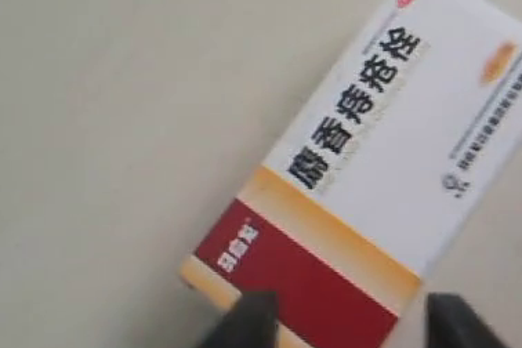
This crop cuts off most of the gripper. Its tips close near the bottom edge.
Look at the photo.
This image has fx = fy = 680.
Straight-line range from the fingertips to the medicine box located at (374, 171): 6.9 cm.
